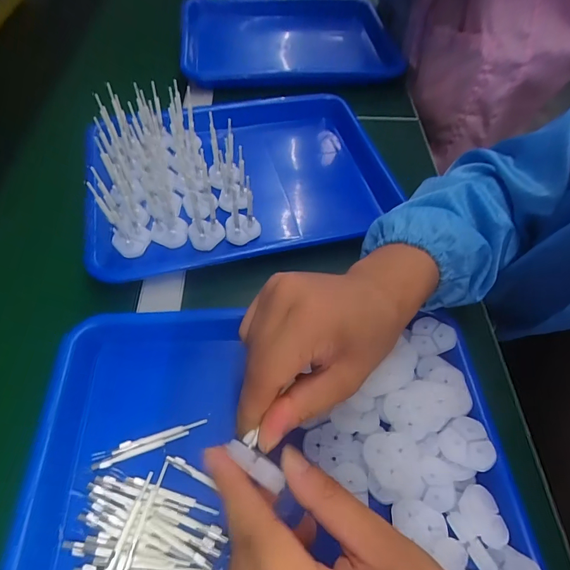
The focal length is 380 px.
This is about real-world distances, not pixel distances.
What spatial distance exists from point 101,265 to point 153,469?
0.595 ft

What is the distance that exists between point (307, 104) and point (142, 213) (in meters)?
0.275

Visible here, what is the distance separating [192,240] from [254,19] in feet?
1.635

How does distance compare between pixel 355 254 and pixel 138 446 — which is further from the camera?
pixel 355 254

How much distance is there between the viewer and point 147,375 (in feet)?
1.035

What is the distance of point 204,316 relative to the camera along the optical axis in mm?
320

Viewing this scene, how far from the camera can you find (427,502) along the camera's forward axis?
0.261m

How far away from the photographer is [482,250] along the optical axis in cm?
30.1

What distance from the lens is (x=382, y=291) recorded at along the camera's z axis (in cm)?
24.9

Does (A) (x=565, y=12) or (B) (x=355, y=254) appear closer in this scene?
(B) (x=355, y=254)

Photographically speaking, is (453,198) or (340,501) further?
(453,198)

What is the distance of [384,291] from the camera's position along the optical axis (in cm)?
24.9

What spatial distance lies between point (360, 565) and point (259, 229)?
0.990 feet

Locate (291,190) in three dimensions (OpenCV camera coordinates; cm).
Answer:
(0.8, -11.3, 44.7)

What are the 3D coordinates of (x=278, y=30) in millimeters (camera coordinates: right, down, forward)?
(-13, -463, 683)

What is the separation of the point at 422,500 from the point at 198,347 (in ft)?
0.681

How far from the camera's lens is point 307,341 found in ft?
0.658

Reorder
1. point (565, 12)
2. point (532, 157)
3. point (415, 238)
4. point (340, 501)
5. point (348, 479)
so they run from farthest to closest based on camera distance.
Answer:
point (565, 12) → point (532, 157) → point (415, 238) → point (348, 479) → point (340, 501)

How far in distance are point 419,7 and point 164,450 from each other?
0.610 m

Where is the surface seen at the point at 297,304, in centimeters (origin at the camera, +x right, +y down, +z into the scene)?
(0.7, 1.1, 21.0)

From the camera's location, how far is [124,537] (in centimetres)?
24.7

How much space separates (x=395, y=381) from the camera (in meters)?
0.286

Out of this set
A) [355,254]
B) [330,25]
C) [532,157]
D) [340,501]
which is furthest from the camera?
[330,25]
